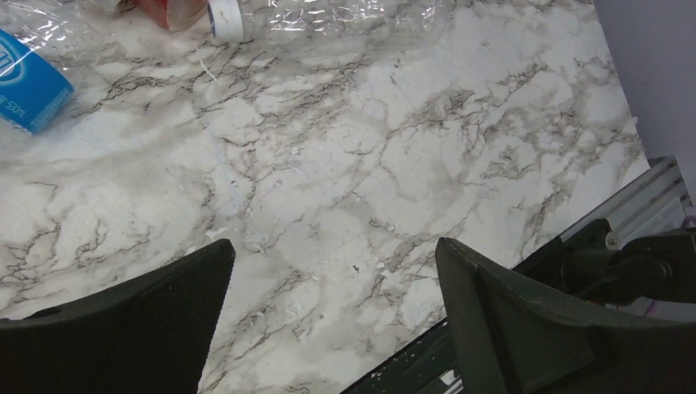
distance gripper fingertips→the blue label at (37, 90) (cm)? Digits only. 20.9
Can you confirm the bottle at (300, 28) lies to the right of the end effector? No
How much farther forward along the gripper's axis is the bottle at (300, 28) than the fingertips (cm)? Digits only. 25.5
